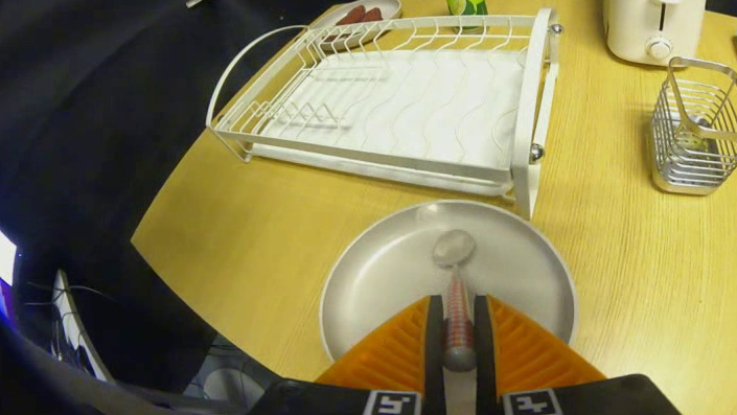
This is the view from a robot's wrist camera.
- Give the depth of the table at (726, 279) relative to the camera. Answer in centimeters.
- That's 14.9 cm.
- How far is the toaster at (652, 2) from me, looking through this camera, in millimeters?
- Close to 203 mm.
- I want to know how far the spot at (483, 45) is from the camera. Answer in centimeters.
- Roughly 41.2 cm.
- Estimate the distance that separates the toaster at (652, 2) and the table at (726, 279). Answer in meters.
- Roughly 0.336 m in a straight line.
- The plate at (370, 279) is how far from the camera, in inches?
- The plate at (370, 279) sits about 11.1 in away.
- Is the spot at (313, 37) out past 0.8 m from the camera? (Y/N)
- N
